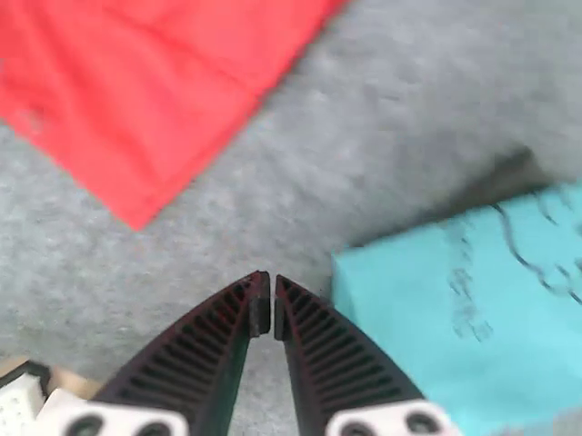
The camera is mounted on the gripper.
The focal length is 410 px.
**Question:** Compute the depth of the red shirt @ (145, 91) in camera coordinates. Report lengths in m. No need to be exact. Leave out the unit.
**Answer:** 0.21

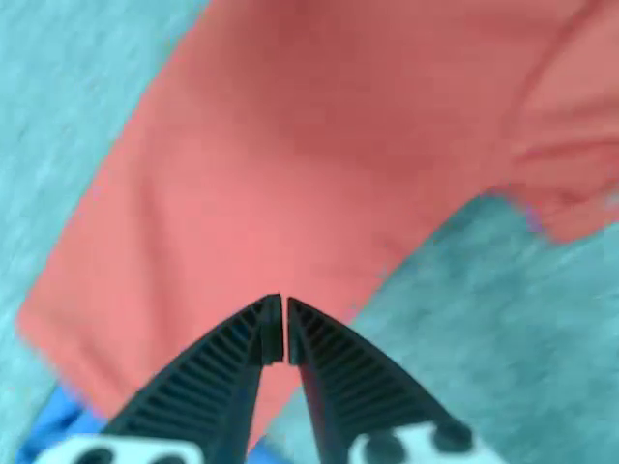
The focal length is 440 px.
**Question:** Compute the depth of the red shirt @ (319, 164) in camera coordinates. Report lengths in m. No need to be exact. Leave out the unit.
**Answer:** 0.21

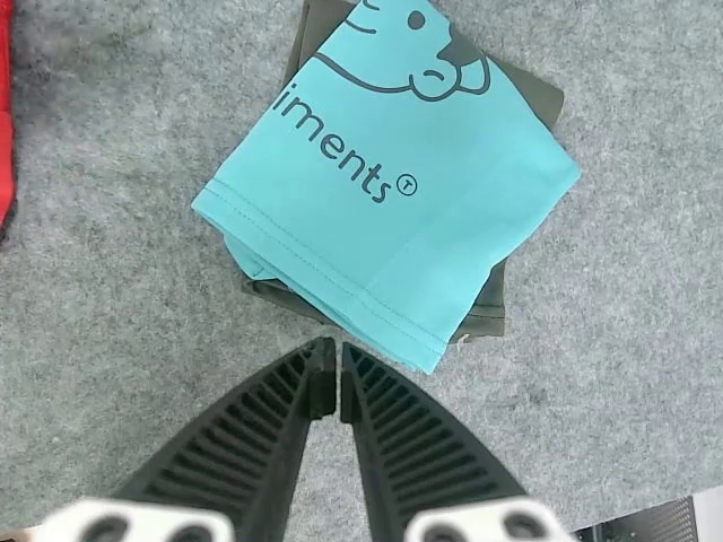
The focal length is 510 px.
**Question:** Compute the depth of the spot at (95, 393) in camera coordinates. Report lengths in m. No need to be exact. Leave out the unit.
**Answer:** 0.27

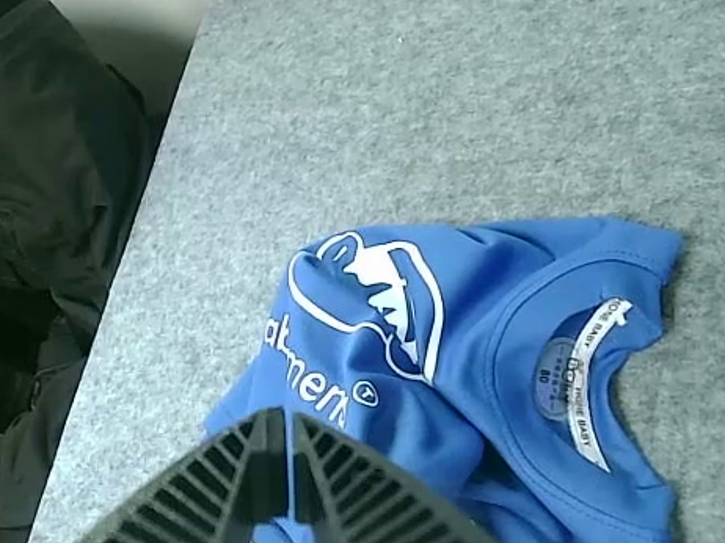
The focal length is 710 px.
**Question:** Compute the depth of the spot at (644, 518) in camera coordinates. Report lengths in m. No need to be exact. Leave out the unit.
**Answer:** 0.29

